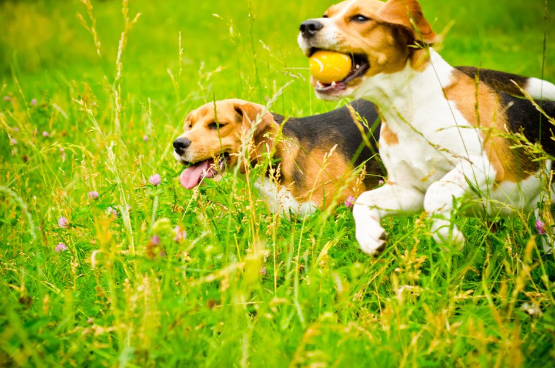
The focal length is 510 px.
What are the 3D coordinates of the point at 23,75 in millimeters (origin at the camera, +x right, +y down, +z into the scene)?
(-5185, -2223, 10307)

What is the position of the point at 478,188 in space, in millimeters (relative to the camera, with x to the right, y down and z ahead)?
(1066, 22, 2713)

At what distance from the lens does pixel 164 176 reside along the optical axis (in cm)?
323

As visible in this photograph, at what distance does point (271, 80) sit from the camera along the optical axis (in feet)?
16.3

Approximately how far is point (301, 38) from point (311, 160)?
4.25 ft

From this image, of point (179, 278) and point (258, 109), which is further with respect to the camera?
point (258, 109)

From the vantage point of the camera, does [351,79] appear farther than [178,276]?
Yes

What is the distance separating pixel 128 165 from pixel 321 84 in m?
1.62

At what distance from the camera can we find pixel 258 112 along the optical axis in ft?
12.5

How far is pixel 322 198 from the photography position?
12.3 feet

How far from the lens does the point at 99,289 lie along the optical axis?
2.52 meters

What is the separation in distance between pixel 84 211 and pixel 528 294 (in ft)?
7.16

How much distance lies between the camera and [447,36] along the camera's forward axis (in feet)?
36.3

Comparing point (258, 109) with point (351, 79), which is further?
point (258, 109)

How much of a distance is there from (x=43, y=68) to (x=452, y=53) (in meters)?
8.19

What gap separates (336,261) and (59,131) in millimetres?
4122

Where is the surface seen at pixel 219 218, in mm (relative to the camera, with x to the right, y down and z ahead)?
(-365, 216, 3172)

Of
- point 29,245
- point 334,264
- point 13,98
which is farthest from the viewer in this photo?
point 13,98

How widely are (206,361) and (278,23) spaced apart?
10.4 m

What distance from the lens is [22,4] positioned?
14408mm

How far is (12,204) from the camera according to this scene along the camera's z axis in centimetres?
401

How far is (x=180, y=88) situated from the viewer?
770 cm

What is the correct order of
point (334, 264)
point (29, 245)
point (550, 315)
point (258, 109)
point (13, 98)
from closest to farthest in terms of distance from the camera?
point (550, 315)
point (334, 264)
point (29, 245)
point (258, 109)
point (13, 98)
